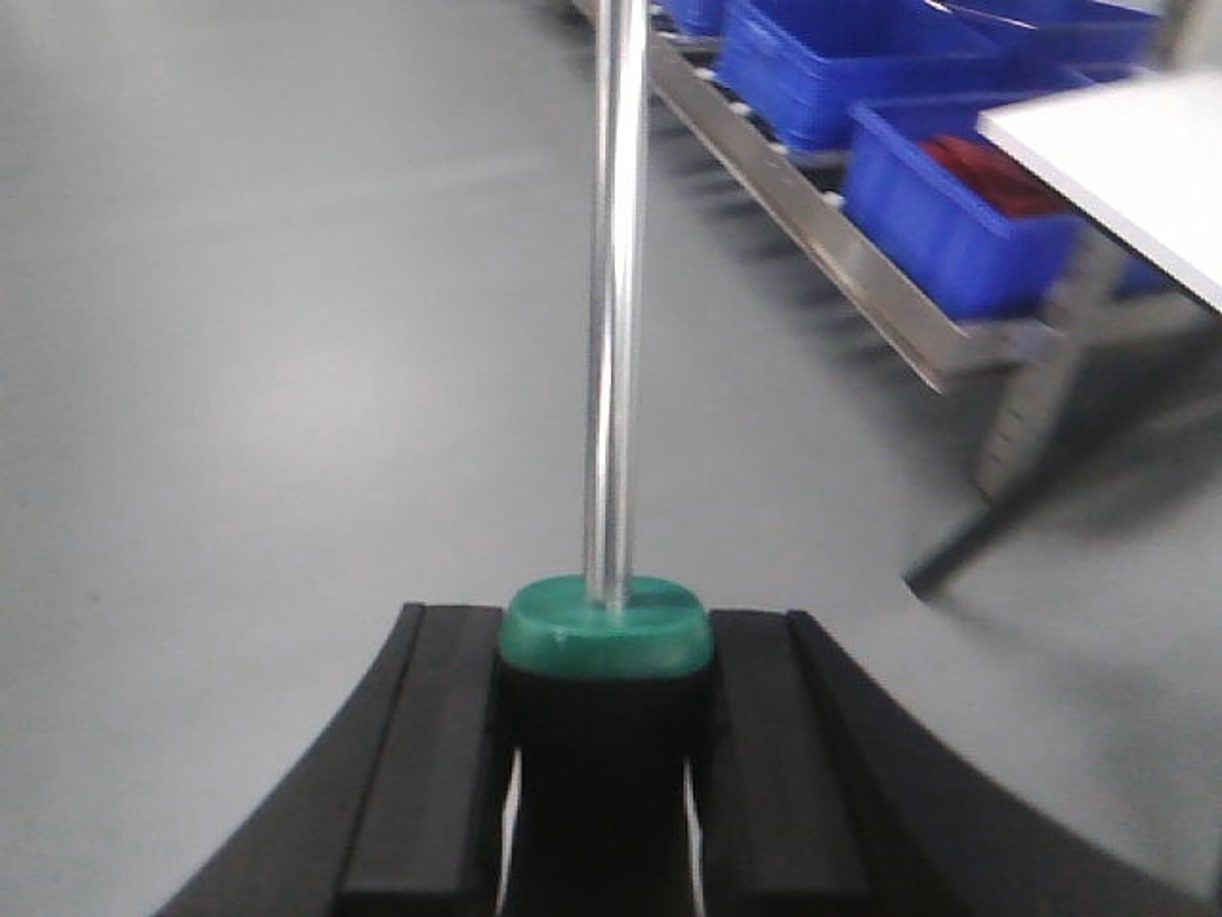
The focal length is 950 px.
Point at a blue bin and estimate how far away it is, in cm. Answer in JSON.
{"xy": [799, 58], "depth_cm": 159.3}
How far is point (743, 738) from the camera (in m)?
0.091
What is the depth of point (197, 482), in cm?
157.8
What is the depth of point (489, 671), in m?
0.101
